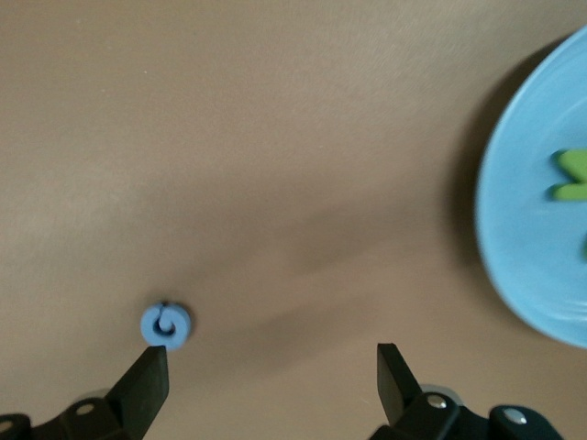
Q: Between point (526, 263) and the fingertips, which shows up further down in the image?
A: the fingertips
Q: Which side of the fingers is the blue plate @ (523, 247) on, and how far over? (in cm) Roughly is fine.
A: right: 15
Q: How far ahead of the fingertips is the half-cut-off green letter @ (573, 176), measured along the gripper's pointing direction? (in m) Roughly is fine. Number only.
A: 0.05
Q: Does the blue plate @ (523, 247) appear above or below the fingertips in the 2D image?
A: above
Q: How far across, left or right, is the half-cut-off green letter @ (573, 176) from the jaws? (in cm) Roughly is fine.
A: right: 18
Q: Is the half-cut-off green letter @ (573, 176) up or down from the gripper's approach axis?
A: up
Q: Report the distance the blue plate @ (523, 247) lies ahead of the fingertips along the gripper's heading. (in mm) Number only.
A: 56
